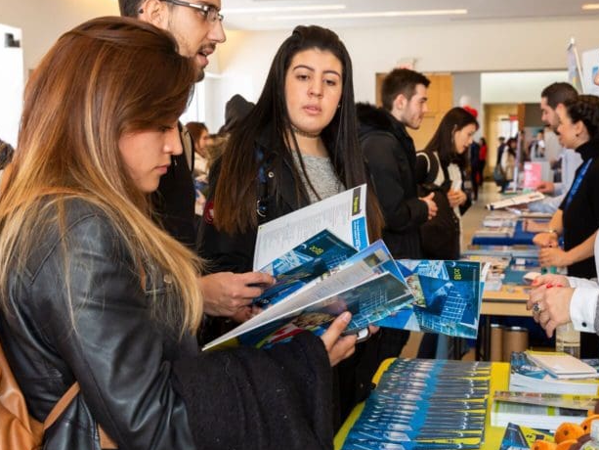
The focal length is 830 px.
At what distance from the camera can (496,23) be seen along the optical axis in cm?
1482

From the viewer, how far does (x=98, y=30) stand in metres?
1.12

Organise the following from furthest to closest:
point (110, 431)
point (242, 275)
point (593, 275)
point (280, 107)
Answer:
1. point (593, 275)
2. point (280, 107)
3. point (242, 275)
4. point (110, 431)

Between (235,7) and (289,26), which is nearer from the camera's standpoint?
(235,7)

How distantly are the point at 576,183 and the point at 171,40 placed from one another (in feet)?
9.55

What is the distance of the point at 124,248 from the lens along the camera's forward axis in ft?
3.41

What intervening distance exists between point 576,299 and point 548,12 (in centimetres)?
1325

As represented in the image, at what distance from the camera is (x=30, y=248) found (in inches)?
40.2

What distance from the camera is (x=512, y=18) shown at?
47.3 ft

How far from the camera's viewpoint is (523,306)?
10.8ft

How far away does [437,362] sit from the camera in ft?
7.37

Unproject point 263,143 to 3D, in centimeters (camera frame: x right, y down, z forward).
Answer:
(-9, -21, 210)

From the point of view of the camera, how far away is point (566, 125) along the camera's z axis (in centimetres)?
399

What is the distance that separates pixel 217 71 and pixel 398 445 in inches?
594

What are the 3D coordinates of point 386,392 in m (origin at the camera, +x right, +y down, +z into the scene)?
(0.21, 0.40, 1.95)

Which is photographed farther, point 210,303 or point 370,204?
point 370,204

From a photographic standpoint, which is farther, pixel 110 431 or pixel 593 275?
pixel 593 275

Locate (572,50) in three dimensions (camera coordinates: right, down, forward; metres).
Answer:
(2.19, -1.40, 6.60)

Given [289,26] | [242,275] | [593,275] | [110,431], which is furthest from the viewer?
[289,26]

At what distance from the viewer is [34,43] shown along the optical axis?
965 centimetres

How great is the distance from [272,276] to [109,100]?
1.47 feet

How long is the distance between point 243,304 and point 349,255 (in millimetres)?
388

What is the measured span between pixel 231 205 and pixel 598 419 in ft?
3.59
